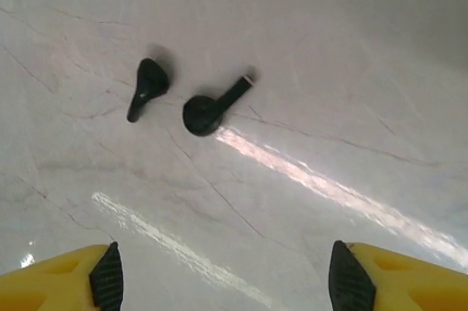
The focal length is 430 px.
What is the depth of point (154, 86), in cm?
17.2
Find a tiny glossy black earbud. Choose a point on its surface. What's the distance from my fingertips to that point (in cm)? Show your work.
Where the fingertips would meet: at (224, 265), depth ≈ 9.3 cm
Tiny glossy black earbud: at (151, 76), depth ≈ 17.1 cm
Forward = object depth - fingertip depth = 17.1 - 9.3 = 7.8 cm
Right of the fingertips ≈ -2.8 cm
Down from the fingertips ≈ -4.6 cm
Total distance = √(forward² + right² + down²) = √(7.8² + (-2.8)² + (-4.6)²) = 9.5 cm
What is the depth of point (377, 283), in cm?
6.9
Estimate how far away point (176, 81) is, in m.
0.177
